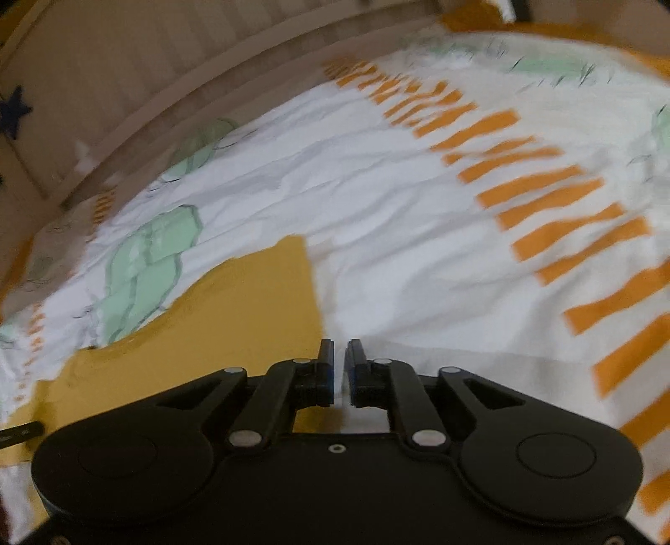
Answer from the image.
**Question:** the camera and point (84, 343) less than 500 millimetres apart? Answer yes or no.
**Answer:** Yes

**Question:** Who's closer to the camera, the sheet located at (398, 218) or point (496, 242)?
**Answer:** point (496, 242)

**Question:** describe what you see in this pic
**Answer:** A black two-fingered gripper is in front of white bedding with orange stripes and green patches, with a mustard-yellow cloth lying on it and a pale panelled surface behind.

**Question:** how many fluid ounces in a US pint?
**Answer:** There are 16 US fluid ounces in a US pint.

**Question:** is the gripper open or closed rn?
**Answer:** It's nearly closed, with just a narrow gap between the fingertips.

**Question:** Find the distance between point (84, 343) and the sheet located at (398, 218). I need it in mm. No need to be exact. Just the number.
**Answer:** 440

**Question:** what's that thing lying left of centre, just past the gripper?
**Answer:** It's a piece of mustard-yellow fabric.

